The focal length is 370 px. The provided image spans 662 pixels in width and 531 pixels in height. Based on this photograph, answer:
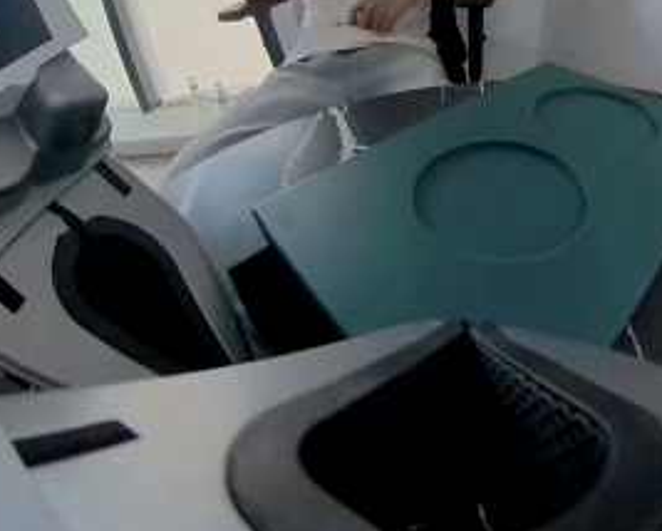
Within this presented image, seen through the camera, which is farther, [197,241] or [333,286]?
[197,241]

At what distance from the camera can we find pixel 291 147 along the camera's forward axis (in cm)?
33.9

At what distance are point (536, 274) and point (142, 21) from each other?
7.141 feet

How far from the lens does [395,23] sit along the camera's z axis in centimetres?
70.2

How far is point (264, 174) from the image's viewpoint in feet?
1.053

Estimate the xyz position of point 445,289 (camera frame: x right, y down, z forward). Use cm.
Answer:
(3.9, 0.9, 13.2)

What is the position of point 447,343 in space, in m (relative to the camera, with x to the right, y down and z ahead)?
(0.030, 0.022, 0.103)

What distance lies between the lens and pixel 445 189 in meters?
0.164

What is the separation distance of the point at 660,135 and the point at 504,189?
0.107 m

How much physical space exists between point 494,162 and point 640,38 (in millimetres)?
723

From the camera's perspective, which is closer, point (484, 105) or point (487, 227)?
point (487, 227)

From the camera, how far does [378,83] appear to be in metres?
0.667

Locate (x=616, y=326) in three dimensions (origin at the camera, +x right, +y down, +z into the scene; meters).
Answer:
(0.089, 0.026, 0.102)

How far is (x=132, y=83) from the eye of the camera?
73.09 inches

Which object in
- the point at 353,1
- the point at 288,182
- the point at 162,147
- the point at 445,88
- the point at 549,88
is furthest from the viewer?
the point at 162,147

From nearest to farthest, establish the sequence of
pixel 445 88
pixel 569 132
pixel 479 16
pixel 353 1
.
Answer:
pixel 569 132 → pixel 445 88 → pixel 479 16 → pixel 353 1

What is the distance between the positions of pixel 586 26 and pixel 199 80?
5.971 feet

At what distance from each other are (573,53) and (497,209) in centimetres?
108.0

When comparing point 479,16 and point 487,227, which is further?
point 479,16

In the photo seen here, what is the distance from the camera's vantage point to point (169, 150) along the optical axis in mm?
1825

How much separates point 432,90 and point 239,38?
5.359ft

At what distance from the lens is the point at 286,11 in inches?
36.63

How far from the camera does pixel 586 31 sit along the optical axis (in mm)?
702
